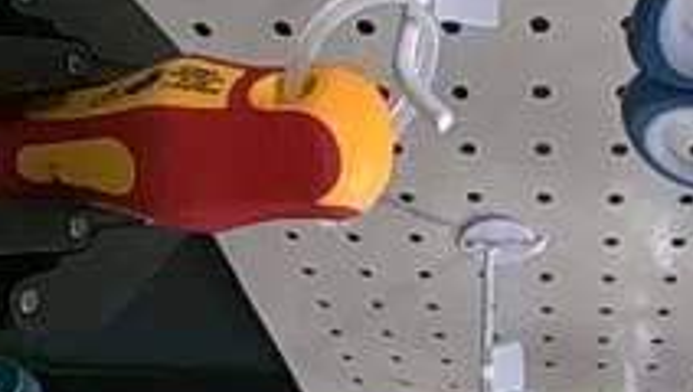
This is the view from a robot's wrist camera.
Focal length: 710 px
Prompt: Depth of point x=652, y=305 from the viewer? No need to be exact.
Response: About 33 centimetres from the camera.

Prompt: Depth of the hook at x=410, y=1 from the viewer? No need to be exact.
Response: About 14 centimetres from the camera.

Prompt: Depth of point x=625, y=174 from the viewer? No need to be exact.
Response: About 26 centimetres from the camera.

